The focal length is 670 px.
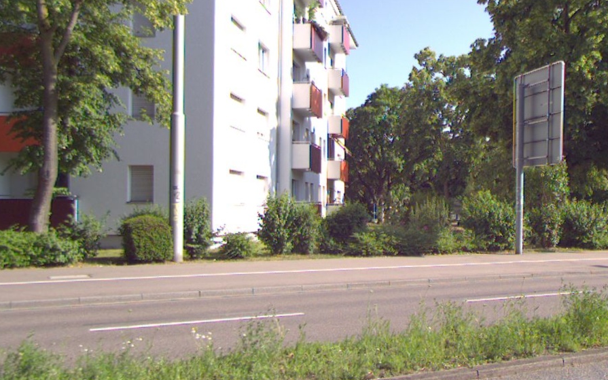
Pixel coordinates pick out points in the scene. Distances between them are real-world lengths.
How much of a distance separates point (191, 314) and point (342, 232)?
474 inches

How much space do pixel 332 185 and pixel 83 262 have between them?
33.8 metres

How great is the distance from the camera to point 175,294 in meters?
11.8

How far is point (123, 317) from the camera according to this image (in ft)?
30.3

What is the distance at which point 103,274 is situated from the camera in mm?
14044

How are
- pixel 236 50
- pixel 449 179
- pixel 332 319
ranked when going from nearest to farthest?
pixel 332 319 < pixel 236 50 < pixel 449 179

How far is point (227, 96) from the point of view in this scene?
24.9 meters

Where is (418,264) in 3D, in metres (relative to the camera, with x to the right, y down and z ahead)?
(2.85, 1.75, 16.33)

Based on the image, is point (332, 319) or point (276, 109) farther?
point (276, 109)

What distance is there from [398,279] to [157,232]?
6.44 metres

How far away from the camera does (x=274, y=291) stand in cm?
1221

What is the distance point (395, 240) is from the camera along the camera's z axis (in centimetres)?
2017

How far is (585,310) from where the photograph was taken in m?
6.61

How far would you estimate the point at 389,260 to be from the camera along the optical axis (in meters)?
16.9

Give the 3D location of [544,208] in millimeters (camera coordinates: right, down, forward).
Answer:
(8591, 630, 23007)

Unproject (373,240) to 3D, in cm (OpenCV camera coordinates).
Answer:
(212, 143, 1977)

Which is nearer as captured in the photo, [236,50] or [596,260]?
[596,260]

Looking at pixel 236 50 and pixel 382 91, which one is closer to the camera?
pixel 236 50

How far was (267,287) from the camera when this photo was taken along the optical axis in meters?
12.9

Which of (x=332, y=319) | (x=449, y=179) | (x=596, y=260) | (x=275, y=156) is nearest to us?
(x=332, y=319)

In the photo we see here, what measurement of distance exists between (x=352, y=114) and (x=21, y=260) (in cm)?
5493

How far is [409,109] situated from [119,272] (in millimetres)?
41181

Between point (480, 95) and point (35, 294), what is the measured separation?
25.0 metres
